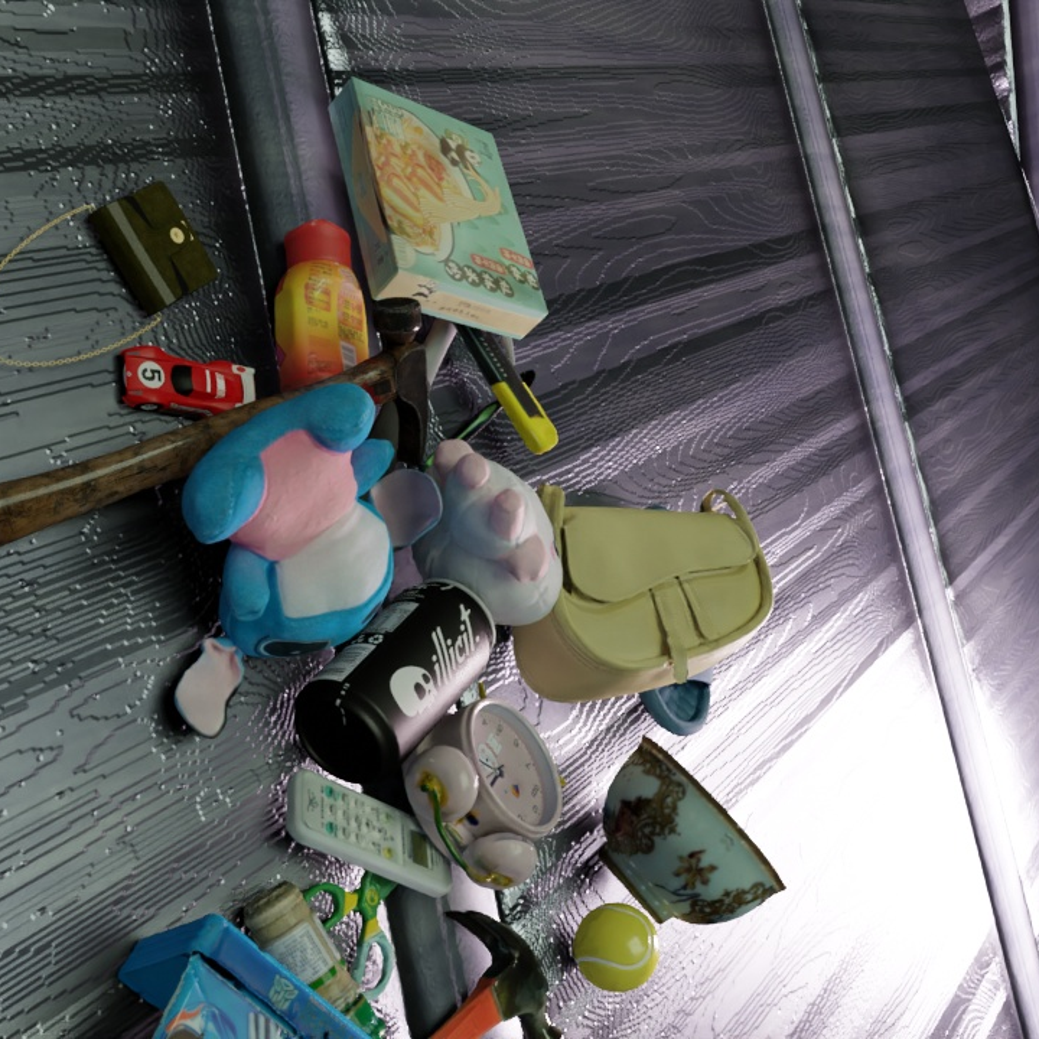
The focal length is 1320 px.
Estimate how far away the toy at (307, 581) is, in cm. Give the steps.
Edges: (172, 688), (439, 495)
True size ~ 20.0 cm
Size in pixels = sqrt((439 - 172)**2 + (688 - 495)**2) = 329 px
Depth = focal length * true size / size in pixels = 1320 * 20.0 / 329 = 80.2 cm
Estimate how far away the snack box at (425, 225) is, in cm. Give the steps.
Edges: (351, 78), (527, 334)
True size ~ 24.0 cm
Size in pixels = sqrt((527 - 351)**2 + (334 - 78)**2) = 311 px
Depth = focal length * true size / size in pixels = 1320 * 24.0 / 311 = 101.9 cm
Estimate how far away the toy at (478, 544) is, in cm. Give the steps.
Edges: (495, 461), (495, 623)
True size ~ 11.5 cm
Size in pixels = 623 - 461 = 162 px
Depth = focal length * true size / size in pixels = 1320 * 11.5 / 162 = 93.7 cm
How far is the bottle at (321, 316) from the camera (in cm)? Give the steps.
Edges: (308, 220), (326, 378)
True size ~ 11.2 cm
Size in pixels = sqrt((326 - 308)**2 + (378 - 220)**2) = 159 px
Depth = focal length * true size / size in pixels = 1320 * 11.2 / 159 = 93.0 cm
